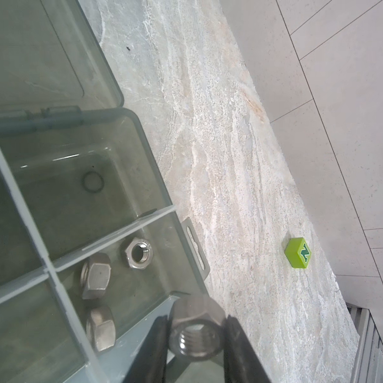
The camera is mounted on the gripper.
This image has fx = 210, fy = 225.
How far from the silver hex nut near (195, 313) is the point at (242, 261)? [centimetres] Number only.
17.1
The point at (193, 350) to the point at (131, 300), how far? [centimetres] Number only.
8.5
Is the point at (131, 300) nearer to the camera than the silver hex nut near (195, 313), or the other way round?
silver hex nut near (195, 313)
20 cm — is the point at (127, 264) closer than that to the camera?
yep
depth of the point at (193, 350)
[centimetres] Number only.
8.5
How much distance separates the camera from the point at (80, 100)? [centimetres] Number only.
16.8
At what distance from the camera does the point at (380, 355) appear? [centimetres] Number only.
42.2
